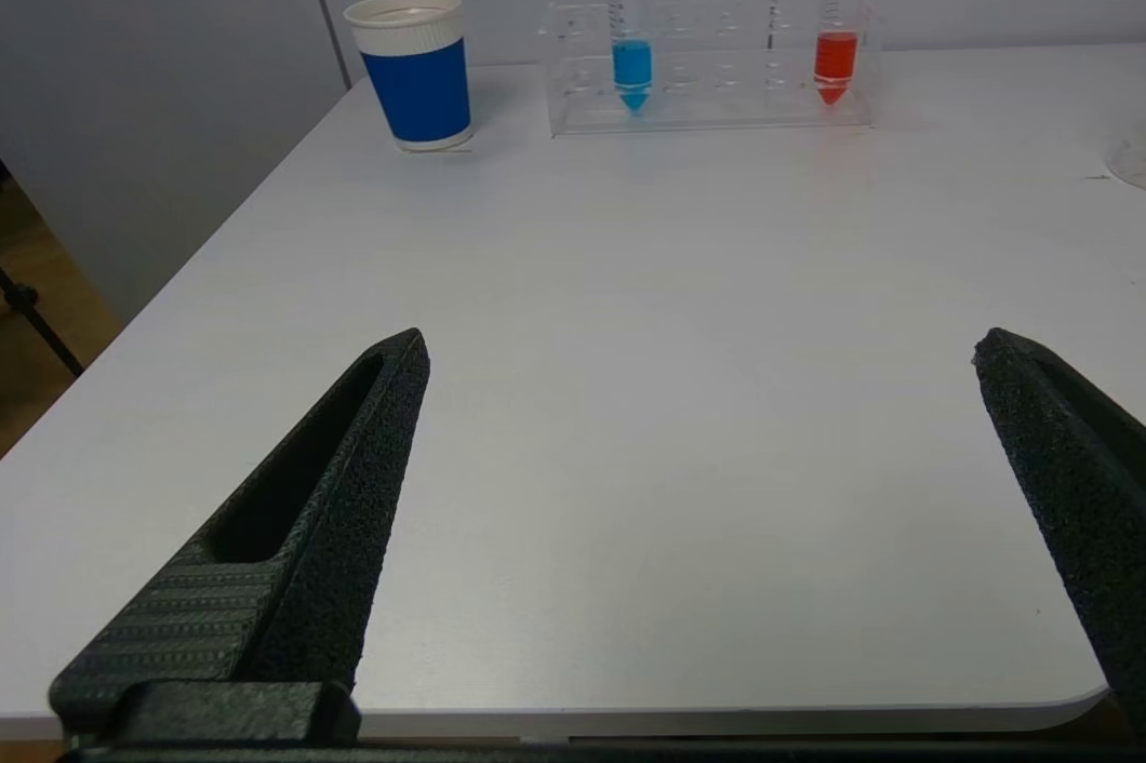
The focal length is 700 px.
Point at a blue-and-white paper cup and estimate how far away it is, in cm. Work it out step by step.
Position in the image: (405, 24)
Endpoints: (370, 75), (464, 67)
Size in the image = sqrt((464 - 370)^2 + (75 - 67)^2) = 94 px
Physical size: about 6.5 cm
Distance = focal length * physical size / size in the image = 700 * 6.5 / 94 = 48.4 cm
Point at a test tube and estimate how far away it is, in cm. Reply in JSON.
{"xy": [631, 48], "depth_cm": 50.2}
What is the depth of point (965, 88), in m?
0.580
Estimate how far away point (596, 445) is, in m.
0.289
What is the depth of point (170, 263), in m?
0.876
